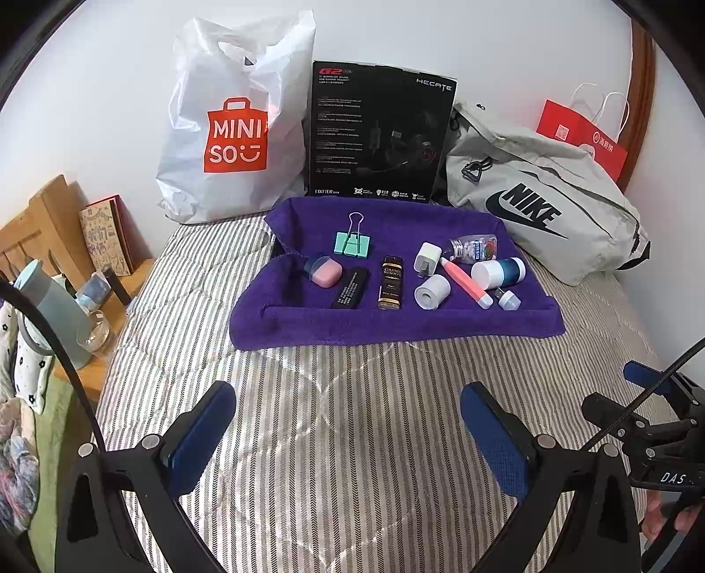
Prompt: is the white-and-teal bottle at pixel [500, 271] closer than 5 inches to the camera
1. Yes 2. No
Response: 2

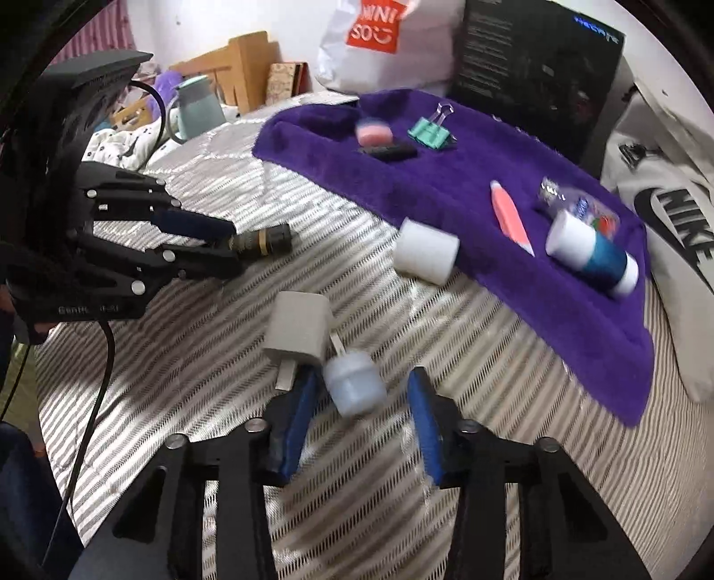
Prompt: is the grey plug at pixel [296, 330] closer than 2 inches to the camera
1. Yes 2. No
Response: 2

